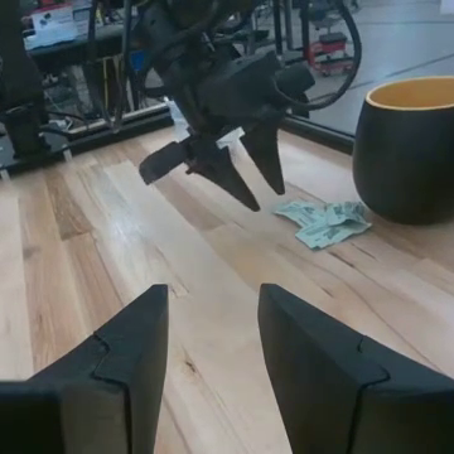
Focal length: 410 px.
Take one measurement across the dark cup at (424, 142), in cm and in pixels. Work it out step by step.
Real span: about 12.8 cm
Opposite edges: (424, 77), (424, 223)
Apparent span = 223 - 77 = 146 px
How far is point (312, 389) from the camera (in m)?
0.074
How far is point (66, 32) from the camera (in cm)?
127.7
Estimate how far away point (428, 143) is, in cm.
30.1
